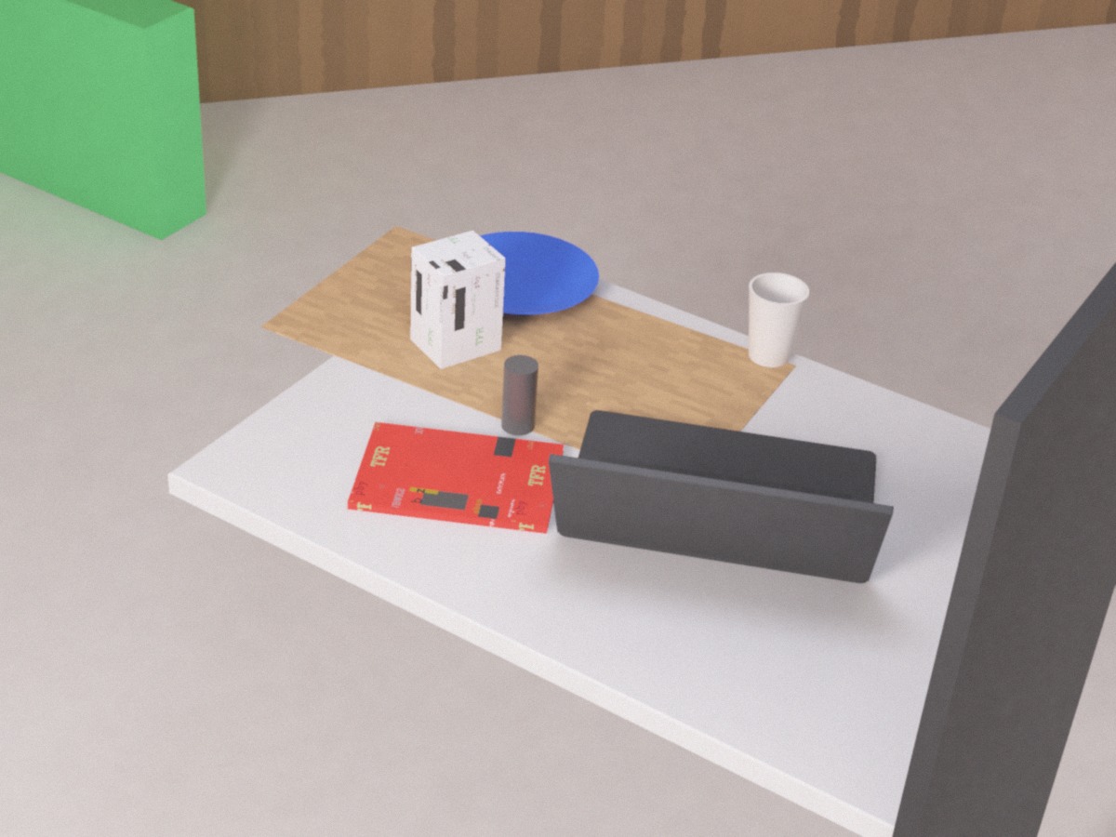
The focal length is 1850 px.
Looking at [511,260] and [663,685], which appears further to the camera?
[511,260]

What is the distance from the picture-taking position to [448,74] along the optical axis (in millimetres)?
4550

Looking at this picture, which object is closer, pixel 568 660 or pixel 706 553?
pixel 568 660

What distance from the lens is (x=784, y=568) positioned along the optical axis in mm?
1815

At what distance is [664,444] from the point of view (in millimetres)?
1959

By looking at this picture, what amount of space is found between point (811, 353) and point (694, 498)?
203.2 cm

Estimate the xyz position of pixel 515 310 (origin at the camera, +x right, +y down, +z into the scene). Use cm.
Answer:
(-5.0, -12.7, 215.9)

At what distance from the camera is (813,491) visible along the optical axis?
75.01 inches

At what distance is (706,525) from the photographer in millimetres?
1743

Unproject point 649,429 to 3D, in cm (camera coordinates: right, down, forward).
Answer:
(9.8, 1.1, 197.9)

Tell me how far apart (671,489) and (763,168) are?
107.08 inches

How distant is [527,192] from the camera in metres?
4.13

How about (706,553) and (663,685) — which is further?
(706,553)

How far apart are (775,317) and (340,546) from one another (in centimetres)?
57.1

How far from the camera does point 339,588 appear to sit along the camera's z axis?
302.4 centimetres

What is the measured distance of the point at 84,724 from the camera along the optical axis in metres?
2.75

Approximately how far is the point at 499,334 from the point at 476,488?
266 millimetres

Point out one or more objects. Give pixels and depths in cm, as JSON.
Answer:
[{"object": "cylinder", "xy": [519, 394], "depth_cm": 194.4}, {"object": "plate", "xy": [542, 272], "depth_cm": 224.1}]
